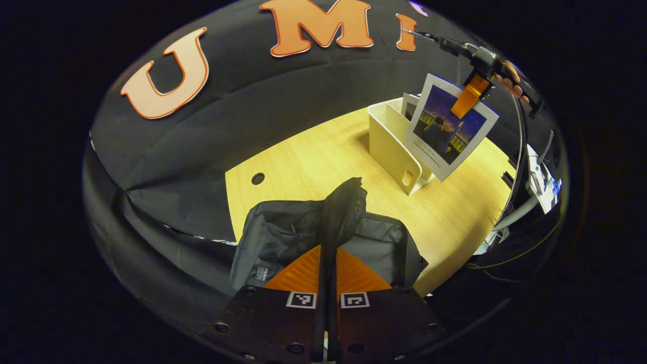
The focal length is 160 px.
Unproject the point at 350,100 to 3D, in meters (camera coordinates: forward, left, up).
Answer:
(0.569, -0.111, 0.395)

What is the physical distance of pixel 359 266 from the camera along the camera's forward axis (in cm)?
10.3

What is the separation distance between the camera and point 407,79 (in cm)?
53.7

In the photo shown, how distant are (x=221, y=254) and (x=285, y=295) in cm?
82.0

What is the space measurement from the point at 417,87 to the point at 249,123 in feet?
2.802

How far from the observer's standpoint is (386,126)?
1.515 feet

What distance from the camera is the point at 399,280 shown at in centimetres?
25.9

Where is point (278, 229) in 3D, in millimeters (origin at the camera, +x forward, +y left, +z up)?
(361, 106, -117)

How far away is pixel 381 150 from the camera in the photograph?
0.438m

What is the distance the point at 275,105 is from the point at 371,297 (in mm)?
564

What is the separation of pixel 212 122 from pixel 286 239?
0.453 metres

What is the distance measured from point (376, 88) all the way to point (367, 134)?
26.2 cm

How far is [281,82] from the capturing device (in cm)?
38.4

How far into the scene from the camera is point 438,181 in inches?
16.90

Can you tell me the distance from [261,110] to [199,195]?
0.517 meters

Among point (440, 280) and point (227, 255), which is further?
point (227, 255)

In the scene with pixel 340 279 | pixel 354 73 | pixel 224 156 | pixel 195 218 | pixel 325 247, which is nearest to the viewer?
pixel 340 279

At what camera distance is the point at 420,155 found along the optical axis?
1.083ft

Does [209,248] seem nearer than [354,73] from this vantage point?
No

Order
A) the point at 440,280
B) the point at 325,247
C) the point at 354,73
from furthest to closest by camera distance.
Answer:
the point at 354,73, the point at 440,280, the point at 325,247

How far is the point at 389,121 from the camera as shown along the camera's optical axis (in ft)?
1.428

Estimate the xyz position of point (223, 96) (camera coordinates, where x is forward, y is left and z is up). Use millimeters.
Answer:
(330, 285, 291)

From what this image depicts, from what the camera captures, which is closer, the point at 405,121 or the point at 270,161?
the point at 405,121
